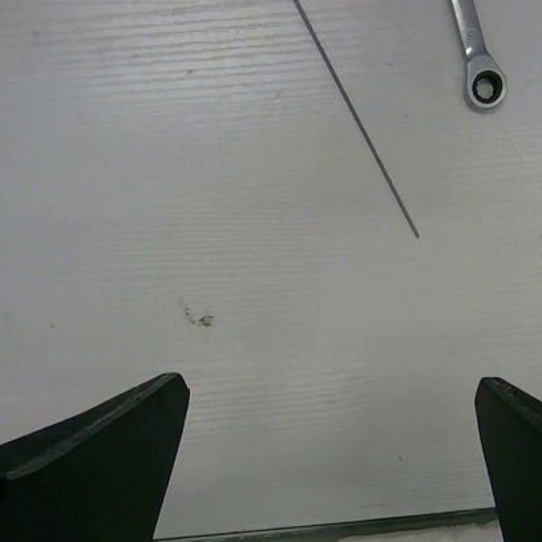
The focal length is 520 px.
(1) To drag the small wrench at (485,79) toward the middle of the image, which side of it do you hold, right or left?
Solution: left
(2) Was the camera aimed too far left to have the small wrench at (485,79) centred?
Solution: yes
